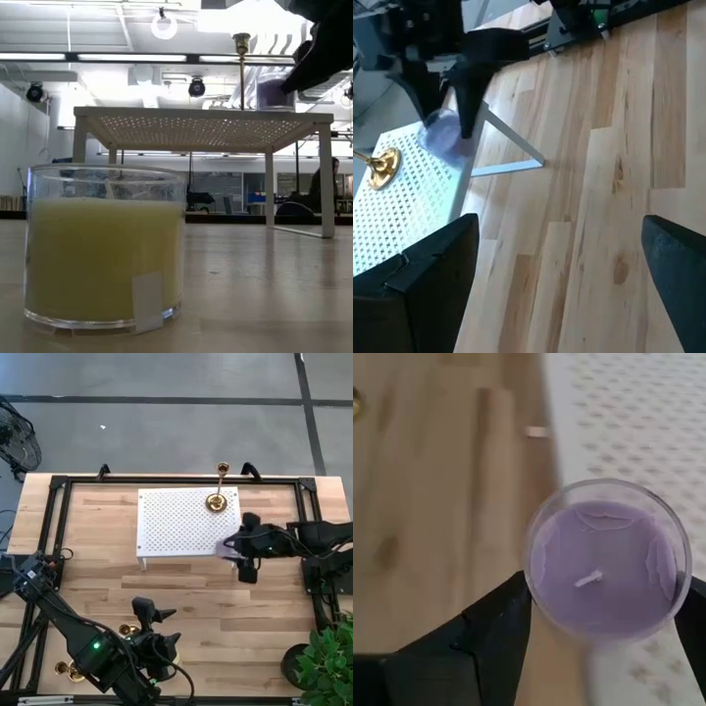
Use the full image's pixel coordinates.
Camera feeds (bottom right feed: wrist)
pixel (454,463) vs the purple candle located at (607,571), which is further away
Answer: pixel (454,463)
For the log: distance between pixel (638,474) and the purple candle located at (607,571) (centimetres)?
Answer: 8.1 cm
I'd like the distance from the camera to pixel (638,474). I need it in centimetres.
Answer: 15.9 cm
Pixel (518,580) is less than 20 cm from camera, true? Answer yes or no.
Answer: yes
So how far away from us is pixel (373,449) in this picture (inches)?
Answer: 13.9 in
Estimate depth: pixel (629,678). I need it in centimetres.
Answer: 11.3 cm
